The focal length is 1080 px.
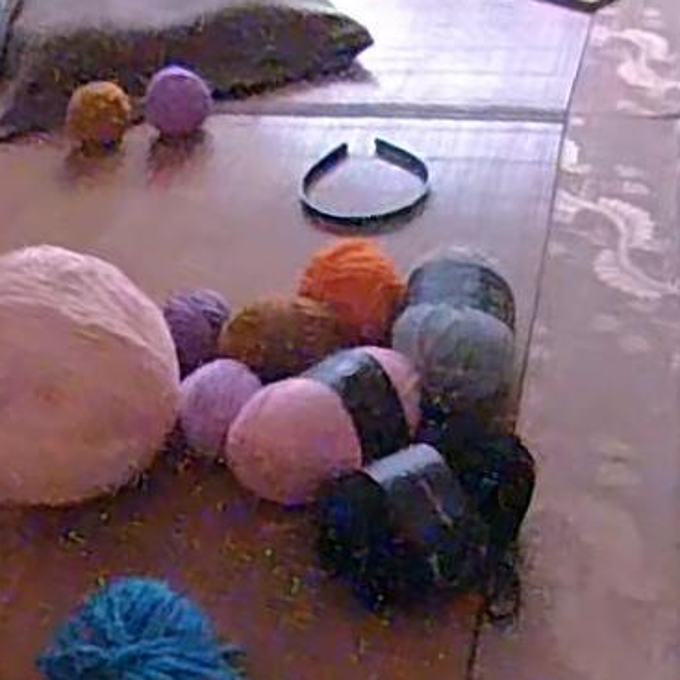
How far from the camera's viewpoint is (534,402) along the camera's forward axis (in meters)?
0.707

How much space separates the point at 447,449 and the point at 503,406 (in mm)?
51

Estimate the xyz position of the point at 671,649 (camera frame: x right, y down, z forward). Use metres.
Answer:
(0.173, 0.161, 0.554)

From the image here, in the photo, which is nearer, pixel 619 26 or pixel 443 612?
pixel 443 612

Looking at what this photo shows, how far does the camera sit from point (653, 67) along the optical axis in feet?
3.602

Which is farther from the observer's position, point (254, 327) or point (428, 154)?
point (428, 154)

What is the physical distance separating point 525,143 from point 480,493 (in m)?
0.469

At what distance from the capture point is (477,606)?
1.912 feet

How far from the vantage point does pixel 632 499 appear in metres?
0.634

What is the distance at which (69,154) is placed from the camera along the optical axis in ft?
3.575

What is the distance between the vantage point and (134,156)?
3.523ft

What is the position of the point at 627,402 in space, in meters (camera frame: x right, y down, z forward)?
(0.188, 0.041, 0.705)

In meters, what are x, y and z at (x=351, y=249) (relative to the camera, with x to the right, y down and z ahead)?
(0.008, -0.065, 0.781)

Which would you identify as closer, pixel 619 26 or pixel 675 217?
pixel 675 217

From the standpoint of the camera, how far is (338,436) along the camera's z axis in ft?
2.101

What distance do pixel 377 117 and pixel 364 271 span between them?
342 millimetres

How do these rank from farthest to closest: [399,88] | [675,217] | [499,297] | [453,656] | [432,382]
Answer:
[399,88]
[675,217]
[499,297]
[432,382]
[453,656]

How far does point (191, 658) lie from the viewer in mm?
524

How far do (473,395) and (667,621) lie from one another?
17.7 cm

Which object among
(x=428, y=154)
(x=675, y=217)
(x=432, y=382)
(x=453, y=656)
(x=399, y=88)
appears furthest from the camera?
(x=399, y=88)

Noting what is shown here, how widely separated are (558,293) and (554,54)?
433mm

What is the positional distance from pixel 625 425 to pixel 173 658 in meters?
0.328

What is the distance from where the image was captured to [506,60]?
1.147m
